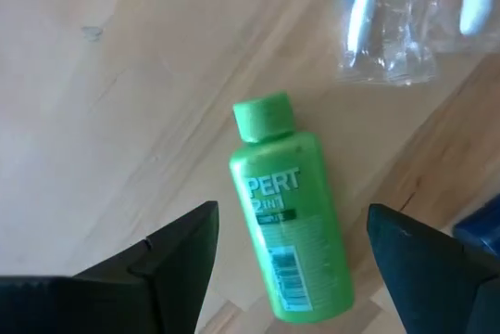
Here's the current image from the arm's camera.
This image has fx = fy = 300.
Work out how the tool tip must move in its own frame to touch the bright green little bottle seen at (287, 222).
2 mm left, 2 mm down, 4 mm forward.

